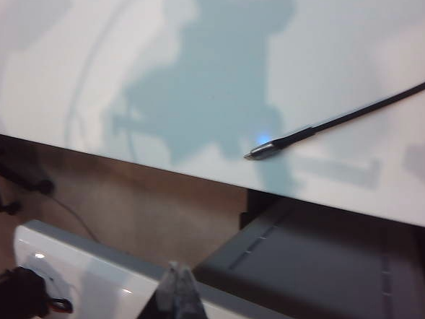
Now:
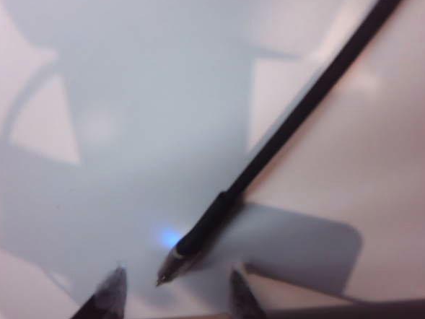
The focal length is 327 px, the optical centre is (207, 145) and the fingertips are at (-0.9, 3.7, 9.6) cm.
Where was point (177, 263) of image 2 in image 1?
[268, 148]
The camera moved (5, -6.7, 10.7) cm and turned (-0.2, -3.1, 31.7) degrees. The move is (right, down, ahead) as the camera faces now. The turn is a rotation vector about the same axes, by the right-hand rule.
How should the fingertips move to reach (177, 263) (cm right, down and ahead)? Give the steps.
Same point in image 1: (268, 148)
Lens distortion: small
With the camera's turn undone = (268, 148) rotated by (0.2, 3.1, -31.7) degrees = (278, 109)
Parallax in y = 109 − 263 = -154 px
Pixels from centre = 109 − 145 = -36 px
Depth = (focal length × move down − pixels from centre × move ahead) / parallax = (327 × (-6.7) − (-36) × 10.7) / (-154) = (-2190.9 − (-385.2)) / (-154) = -1805.7 / (-154) = 11.7 cm
Right of the camera = (x − centre x) × depth / focal length = (177 − 207) × 11.7 / 327 = -1.1 cm
Down from the camera = (y − centre y) × depth / focal length = (263 − 145) × 11.7 / 327 = 4.2 cm
From the fingertips = (right, down, depth) − fingertips = (-1.1, 4.2, 11.7) − (-0.9, 3.7, 9.6) = (-0.2, 0.5, 2.1) cm
Between the fingers? no
